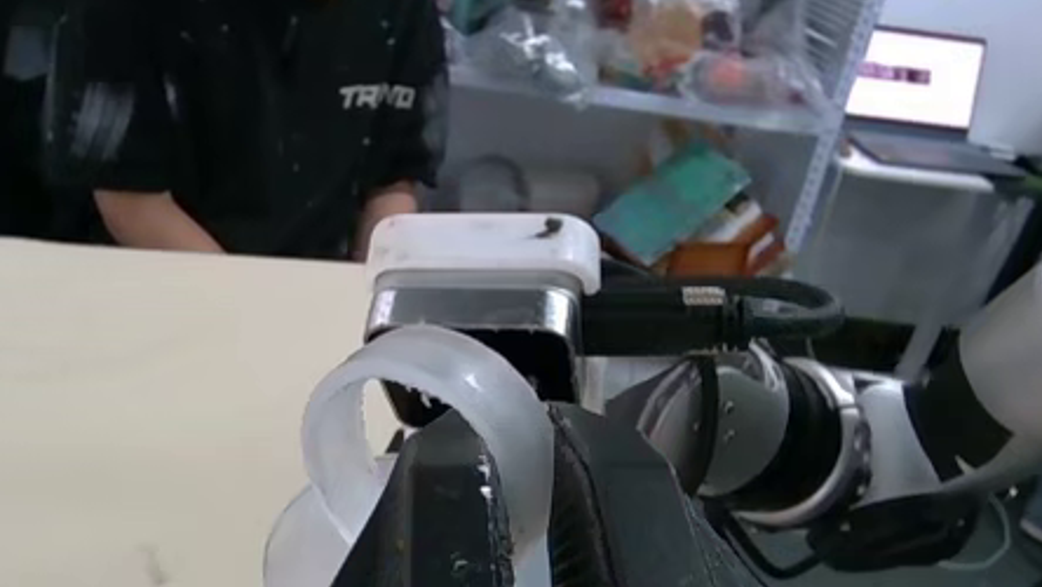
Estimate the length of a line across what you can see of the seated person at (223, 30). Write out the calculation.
Actual span ≈ 42.4 cm
Opposite edges: (59, 30), (442, 30)
Span in the image = 442 - 59 = 383 px
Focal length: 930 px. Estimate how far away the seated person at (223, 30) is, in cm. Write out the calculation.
Distance = focal length · actual span / span in the image = 930 · 42.4 / 383 = 103.0 cm
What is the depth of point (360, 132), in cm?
106.2
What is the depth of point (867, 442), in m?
0.337
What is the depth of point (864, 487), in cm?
33.8
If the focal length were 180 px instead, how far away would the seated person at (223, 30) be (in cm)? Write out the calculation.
Distance = focal length · actual span / span in the image = 180 · 42.4 / 383 = 19.9 cm
